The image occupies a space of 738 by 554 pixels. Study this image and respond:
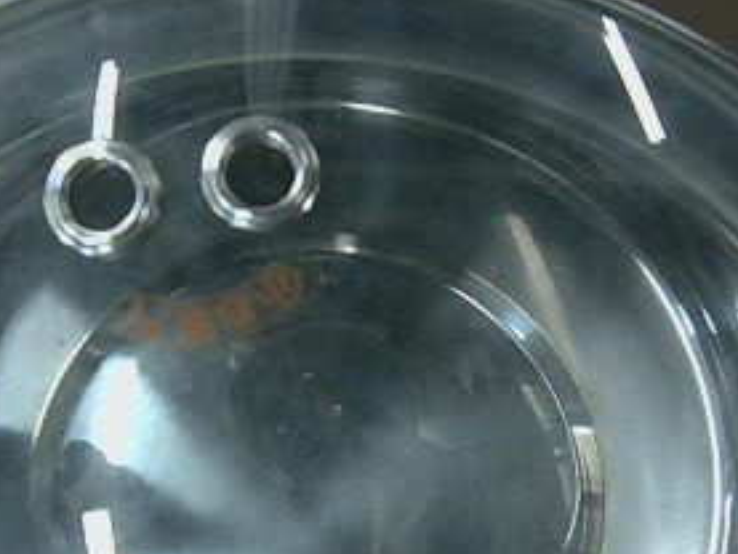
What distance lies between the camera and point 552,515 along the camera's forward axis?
0.244 meters

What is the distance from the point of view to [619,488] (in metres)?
0.237

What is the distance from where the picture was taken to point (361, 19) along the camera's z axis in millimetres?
188

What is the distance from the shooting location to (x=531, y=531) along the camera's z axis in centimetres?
24.5

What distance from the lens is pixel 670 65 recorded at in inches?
7.20

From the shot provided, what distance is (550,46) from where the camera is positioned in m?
0.187

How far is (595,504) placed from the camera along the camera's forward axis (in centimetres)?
24.1

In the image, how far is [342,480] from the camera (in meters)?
0.243

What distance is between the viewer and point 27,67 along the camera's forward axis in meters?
0.185
